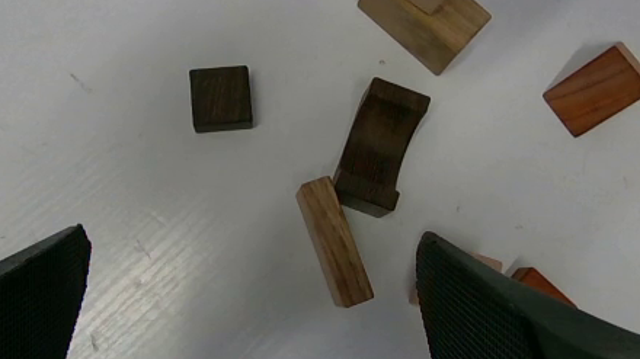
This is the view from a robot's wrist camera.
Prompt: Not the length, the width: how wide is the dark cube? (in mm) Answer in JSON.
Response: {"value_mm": 30}

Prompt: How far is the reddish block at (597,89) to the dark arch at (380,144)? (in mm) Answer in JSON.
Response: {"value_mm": 119}

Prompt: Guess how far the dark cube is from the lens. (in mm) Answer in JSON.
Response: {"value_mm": 285}

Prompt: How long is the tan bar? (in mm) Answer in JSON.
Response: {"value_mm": 59}

